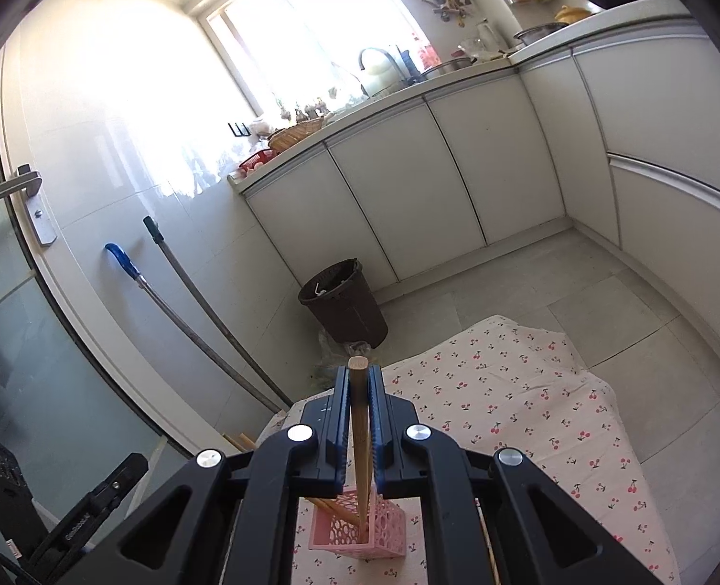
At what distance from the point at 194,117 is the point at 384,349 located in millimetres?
1231

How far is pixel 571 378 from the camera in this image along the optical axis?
33.0 centimetres

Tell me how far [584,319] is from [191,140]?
4.824 ft

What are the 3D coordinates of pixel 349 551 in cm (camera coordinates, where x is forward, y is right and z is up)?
(21.7, -1.2, -26.9)

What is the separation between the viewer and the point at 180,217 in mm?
751

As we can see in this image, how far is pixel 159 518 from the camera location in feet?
0.130

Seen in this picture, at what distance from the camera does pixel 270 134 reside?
4.695ft

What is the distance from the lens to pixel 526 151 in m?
0.898

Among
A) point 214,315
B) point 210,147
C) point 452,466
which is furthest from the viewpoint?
point 210,147

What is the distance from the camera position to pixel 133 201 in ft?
1.908

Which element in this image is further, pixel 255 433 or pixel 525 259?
pixel 525 259

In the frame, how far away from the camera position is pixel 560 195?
95.9cm

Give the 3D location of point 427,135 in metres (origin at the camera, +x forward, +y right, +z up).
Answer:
(0.927, 0.241, 0.561)

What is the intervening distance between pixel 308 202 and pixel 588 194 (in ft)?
3.436

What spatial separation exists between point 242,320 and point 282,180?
559mm

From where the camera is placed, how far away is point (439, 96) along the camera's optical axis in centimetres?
84.8

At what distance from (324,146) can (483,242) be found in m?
0.723

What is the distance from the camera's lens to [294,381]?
0.971m

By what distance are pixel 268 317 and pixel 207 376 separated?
1.230ft

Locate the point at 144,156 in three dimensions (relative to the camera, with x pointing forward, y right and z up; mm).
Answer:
(644, -653, 422)

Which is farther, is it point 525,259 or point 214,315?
point 525,259

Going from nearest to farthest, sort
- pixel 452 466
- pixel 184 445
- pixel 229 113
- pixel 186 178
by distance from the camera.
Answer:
pixel 452 466 < pixel 184 445 < pixel 186 178 < pixel 229 113

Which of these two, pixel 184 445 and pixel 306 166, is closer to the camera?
pixel 184 445
